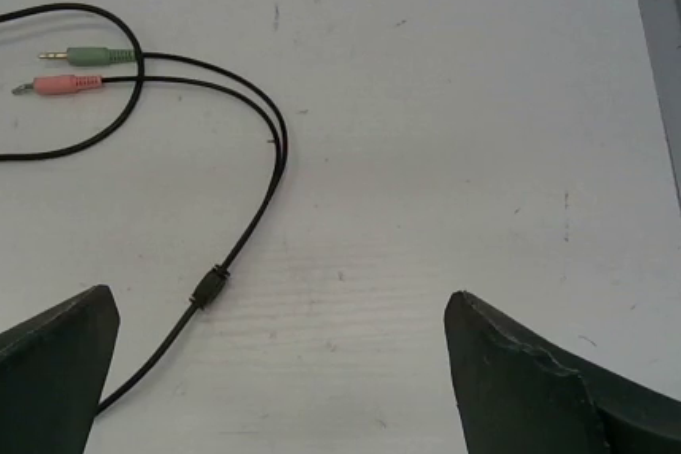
Input: Where should a robot be, left or right of the green plug @ [99, 54], to push it away from the side edge of the picture it's nearest?
Output: left
Input: Which way, left or right, is the wrong direction to pan the camera to centre the pink plug @ [67, 84]?
Output: right
Input: A tight bounding box around the small splitter @ [210, 288] must grow to also include the pink plug @ [67, 84]. Which side edge has to be pushed outward, the right or left one?
Output: left
Input: If this photo were flipped horizontally, left to right, would the small splitter @ [210, 288] be on the right or left side of the green plug @ [99, 54]?
Output: left
Input: Which of the pink plug @ [67, 84] or the small splitter @ [210, 288] sits with a smaller gap to the image's lower border?
Output: the small splitter
